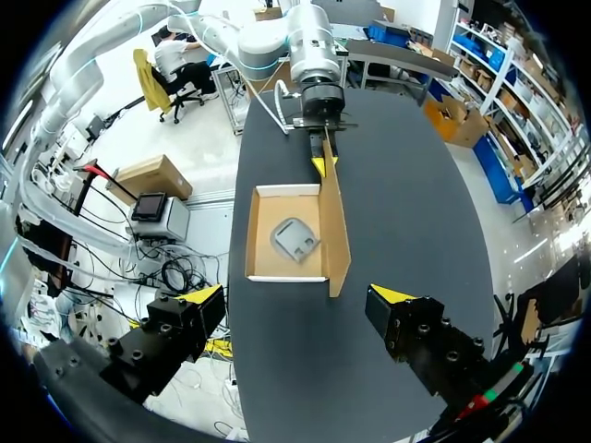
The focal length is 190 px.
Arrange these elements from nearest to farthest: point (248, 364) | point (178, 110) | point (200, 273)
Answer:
point (248, 364) → point (200, 273) → point (178, 110)

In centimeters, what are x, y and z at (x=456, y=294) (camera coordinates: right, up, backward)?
(39.0, -17.9, -33.3)

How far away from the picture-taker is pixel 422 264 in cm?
37.2

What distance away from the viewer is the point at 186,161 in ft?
4.92

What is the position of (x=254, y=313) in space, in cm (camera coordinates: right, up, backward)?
(-8.6, -18.2, -35.1)

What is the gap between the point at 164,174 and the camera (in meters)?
1.01

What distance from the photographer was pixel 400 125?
55.0cm

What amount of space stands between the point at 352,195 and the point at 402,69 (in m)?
2.75

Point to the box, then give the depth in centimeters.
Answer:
(263, 236), 41.0 centimeters

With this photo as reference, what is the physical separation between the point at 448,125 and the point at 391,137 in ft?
5.33

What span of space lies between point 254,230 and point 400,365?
0.44 m

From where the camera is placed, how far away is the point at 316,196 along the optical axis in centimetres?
44.5

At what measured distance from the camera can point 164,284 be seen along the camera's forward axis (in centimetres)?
96.9

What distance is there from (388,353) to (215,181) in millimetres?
1473

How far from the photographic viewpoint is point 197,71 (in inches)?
58.63

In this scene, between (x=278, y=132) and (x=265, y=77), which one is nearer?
(x=265, y=77)

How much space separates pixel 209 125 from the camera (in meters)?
1.68

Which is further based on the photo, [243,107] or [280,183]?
[243,107]
